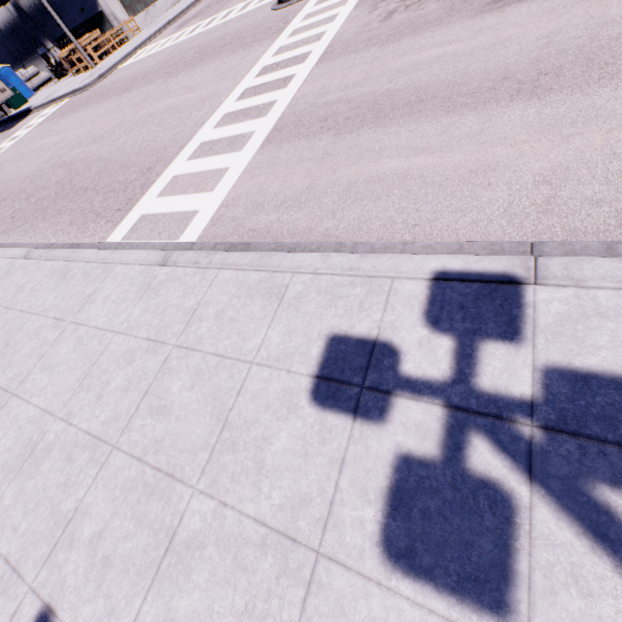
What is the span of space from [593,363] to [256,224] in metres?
4.63

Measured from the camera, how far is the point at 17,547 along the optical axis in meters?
3.12

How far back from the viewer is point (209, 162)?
7430 mm

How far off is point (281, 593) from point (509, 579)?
4.83 feet

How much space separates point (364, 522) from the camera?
2232mm

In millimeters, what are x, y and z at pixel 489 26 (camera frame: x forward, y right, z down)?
(6301, 3613, -5759)

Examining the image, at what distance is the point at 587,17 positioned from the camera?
5266 millimetres

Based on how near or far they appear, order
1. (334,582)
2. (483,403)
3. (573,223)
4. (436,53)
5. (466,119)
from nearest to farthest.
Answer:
(334,582), (483,403), (573,223), (466,119), (436,53)

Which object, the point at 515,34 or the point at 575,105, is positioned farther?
the point at 515,34

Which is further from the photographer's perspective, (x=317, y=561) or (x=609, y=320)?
(x=609, y=320)

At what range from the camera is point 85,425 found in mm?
3725

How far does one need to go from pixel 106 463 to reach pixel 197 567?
1.60 meters

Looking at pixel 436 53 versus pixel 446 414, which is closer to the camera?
pixel 446 414

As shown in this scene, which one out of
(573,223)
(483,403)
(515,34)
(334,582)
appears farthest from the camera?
(515,34)

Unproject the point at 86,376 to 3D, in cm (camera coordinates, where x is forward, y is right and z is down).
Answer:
(421, -303, 89)

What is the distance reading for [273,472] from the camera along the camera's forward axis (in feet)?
8.69

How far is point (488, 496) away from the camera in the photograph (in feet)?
6.81

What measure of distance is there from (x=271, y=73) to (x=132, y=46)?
24.7 metres

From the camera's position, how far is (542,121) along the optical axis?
4.25 m

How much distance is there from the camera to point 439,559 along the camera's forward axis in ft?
6.52

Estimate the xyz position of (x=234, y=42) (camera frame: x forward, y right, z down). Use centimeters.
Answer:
(1383, -339, -1195)

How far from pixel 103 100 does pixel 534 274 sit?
75.1 ft

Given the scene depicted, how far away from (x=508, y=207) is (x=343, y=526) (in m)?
3.74
